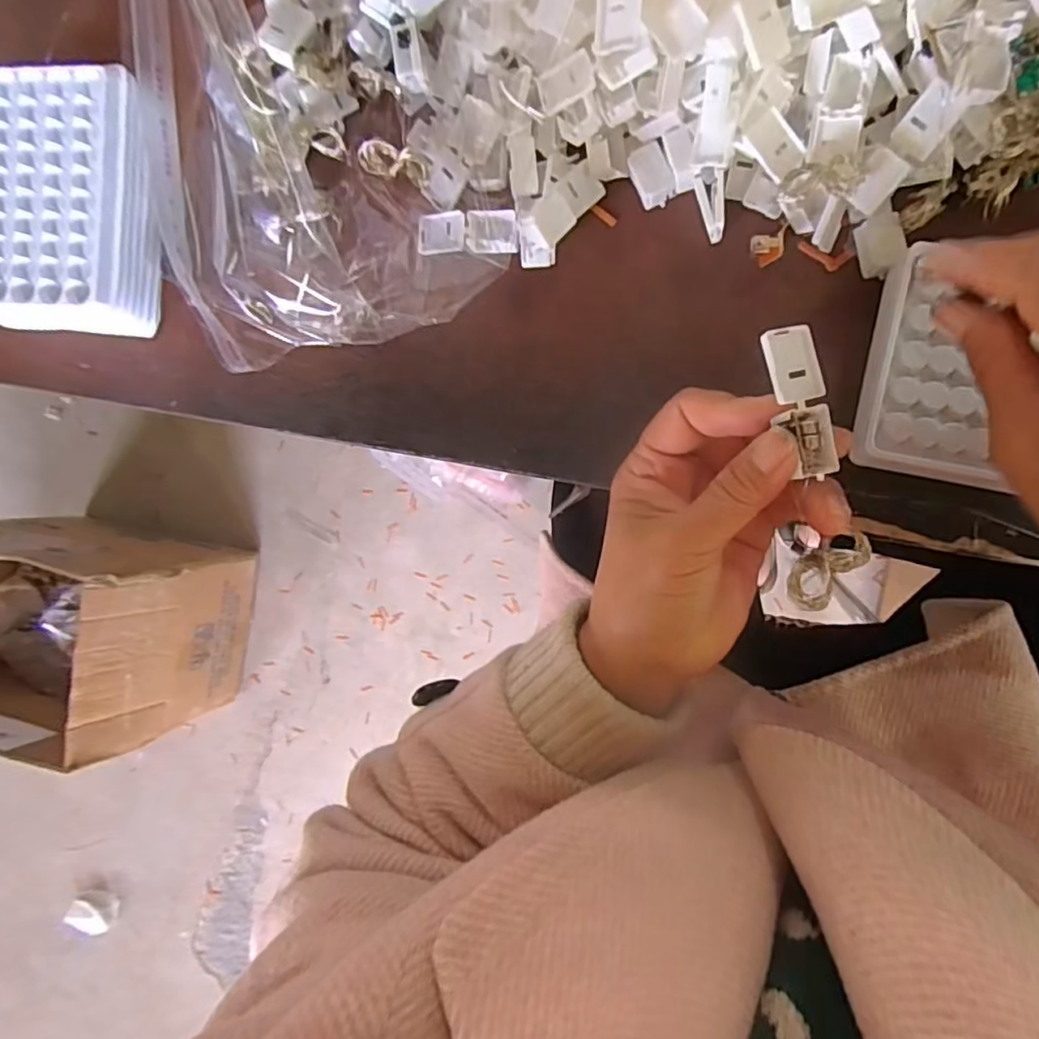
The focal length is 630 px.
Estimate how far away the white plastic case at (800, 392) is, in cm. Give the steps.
Opposite edges: (786, 326), (817, 480)
Physical span ≈ 5.7 cm
Span in pixels = √((817 − 786)² + (480 − 326)²) = 157 px
Depth = focal length × physical span / span in pixels = 630 × 5.7 / 157 = 22.9 cm
